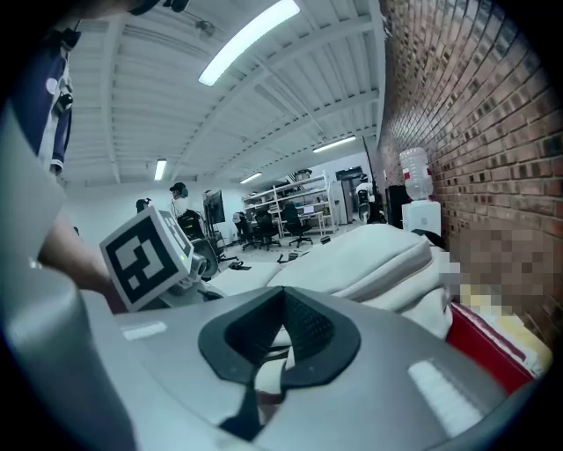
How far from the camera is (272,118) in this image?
91.07 inches

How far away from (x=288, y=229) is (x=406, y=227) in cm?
275.8

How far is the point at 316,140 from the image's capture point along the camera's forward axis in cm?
348.7

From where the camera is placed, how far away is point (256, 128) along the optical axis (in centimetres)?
253.6

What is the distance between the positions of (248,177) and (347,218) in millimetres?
4083

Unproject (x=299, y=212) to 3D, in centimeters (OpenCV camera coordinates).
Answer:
(48.3, -32.1, 416.4)

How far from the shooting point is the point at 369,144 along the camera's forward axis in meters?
3.22

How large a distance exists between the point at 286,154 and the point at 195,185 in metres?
3.29

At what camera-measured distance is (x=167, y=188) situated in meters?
3.37

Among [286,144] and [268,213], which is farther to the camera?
[268,213]

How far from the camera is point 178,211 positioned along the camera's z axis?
1255 mm

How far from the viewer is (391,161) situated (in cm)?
217.5

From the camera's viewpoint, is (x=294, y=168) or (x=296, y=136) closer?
(x=296, y=136)

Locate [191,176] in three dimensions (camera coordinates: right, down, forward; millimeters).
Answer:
(-3211, -1600, 3928)

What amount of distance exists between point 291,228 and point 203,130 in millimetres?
2929

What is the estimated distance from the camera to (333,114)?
214.5 centimetres

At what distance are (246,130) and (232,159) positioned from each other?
1.40 m

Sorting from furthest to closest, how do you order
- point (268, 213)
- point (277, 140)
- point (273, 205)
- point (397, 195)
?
1. point (273, 205)
2. point (268, 213)
3. point (277, 140)
4. point (397, 195)

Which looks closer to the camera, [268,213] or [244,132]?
[244,132]

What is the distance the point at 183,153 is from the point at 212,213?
1702 millimetres

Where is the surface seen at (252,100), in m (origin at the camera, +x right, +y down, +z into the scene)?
(-0.518, -2.019, 1.718)

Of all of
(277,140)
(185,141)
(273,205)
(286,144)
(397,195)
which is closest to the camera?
(397,195)

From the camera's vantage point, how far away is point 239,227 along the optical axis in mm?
3986
